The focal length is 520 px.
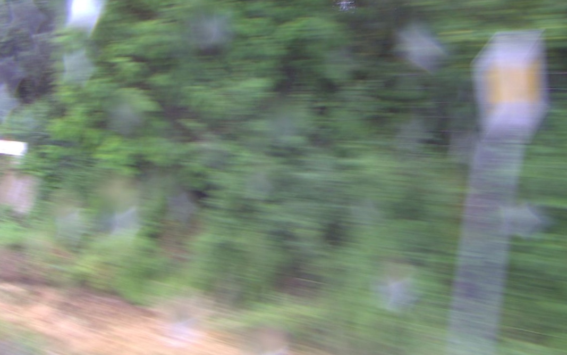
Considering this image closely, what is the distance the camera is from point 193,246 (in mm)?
6151

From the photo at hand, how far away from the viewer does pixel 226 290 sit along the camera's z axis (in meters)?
6.00

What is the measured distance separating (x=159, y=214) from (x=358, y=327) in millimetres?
3895

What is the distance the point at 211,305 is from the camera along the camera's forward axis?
19.5ft

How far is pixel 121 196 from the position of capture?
7675mm

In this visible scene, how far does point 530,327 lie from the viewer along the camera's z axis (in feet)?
16.2

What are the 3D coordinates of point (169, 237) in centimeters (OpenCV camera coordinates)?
(-164, 83, 739)

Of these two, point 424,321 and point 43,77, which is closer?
point 424,321

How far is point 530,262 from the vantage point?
4962 millimetres

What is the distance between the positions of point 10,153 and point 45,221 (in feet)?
8.41

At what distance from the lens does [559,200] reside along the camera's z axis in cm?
502

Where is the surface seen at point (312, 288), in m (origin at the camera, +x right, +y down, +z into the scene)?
(0.33, 1.25, 6.15)

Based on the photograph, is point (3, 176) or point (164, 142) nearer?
point (164, 142)

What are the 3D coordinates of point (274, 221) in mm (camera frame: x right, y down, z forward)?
(-115, 502, 6272)

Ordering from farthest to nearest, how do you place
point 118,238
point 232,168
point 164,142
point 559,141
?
point 164,142 > point 232,168 > point 118,238 > point 559,141

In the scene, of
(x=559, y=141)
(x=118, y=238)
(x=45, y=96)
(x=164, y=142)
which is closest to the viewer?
(x=559, y=141)

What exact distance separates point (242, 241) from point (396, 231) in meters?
1.78

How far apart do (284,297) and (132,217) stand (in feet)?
8.70

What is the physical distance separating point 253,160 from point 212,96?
3.86ft

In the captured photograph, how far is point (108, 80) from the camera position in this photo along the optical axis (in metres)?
7.41

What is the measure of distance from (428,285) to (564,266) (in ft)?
4.01

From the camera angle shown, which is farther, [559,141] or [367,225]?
[559,141]

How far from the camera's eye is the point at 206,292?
5942mm
